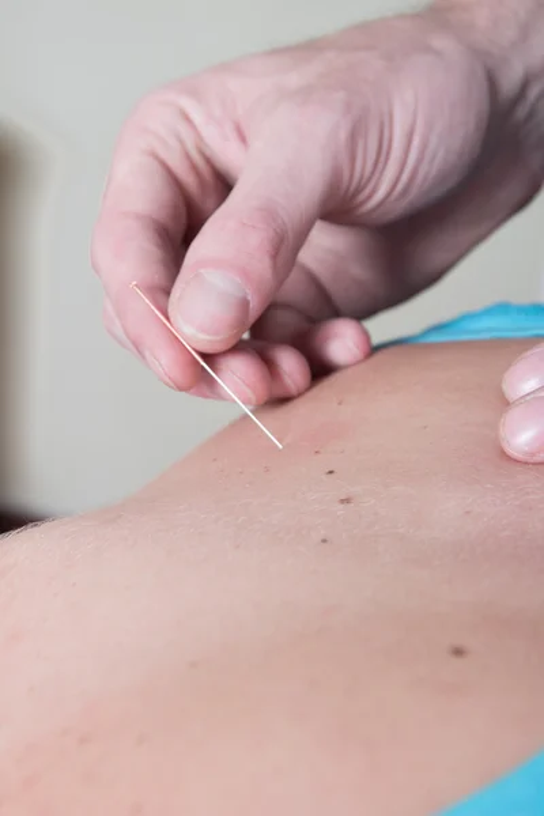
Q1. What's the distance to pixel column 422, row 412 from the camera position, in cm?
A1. From where the picture was taken, pixel column 422, row 412 is about 25.8 cm away.

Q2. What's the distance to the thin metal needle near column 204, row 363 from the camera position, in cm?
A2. From where the picture was taken, the thin metal needle near column 204, row 363 is about 28.8 cm away.

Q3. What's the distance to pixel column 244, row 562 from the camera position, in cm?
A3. From where the picture was taken, pixel column 244, row 562 is about 21.3 cm away.

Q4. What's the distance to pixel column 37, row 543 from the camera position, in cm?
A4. From where the picture was taken, pixel column 37, row 543 is about 22.7 cm away.

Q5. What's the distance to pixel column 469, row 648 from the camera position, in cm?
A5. From where the picture was taken, pixel column 469, row 648 is about 18.5 cm away.

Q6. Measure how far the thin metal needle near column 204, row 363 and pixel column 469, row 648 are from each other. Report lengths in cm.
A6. Measured in 3D, the distance from the thin metal needle near column 204, row 363 to pixel column 469, row 648 is 12.0 cm.

